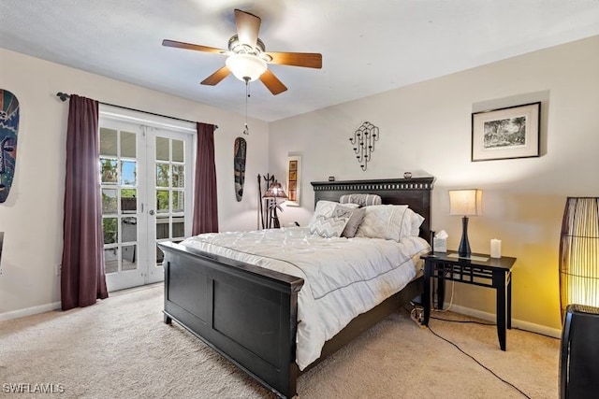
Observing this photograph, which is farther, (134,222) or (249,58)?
(134,222)

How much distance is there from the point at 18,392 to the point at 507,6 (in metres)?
4.15

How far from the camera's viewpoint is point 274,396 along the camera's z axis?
1711 mm

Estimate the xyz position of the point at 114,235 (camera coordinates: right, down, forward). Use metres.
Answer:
(-2.33, 0.46, 3.58)

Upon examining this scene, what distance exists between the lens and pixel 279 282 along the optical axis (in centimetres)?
158

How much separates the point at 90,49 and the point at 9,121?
42.5 inches

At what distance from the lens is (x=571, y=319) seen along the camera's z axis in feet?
3.10

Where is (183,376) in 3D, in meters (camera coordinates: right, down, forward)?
(-0.78, 1.19, 1.92)

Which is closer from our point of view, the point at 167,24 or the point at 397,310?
the point at 167,24

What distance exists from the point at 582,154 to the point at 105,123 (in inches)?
195

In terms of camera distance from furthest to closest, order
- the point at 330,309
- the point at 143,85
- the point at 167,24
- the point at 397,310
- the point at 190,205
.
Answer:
1. the point at 190,205
2. the point at 143,85
3. the point at 397,310
4. the point at 167,24
5. the point at 330,309

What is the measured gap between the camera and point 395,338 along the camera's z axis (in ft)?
8.06

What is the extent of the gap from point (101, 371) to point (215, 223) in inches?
98.7

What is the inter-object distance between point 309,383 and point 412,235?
6.34 feet

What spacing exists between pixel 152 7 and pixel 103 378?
2630mm

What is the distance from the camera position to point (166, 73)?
10.6ft

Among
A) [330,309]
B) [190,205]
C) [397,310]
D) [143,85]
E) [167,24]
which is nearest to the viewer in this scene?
[330,309]

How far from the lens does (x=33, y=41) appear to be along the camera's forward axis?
103 inches

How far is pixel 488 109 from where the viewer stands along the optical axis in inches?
114

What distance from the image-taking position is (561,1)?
6.58 feet

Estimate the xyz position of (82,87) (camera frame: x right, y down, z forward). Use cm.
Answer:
(-245, -127, 322)

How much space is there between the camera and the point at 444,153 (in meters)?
3.19

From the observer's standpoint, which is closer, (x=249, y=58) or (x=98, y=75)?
(x=249, y=58)
